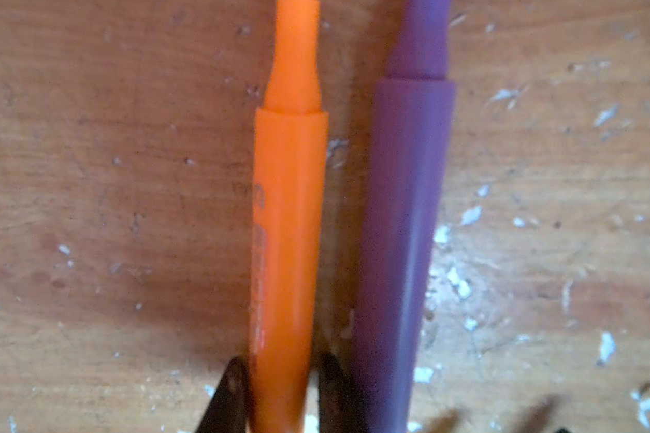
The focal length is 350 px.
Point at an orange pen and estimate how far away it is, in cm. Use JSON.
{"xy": [276, 273], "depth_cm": 7.4}
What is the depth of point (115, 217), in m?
0.087
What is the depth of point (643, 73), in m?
0.070
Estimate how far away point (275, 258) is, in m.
0.073
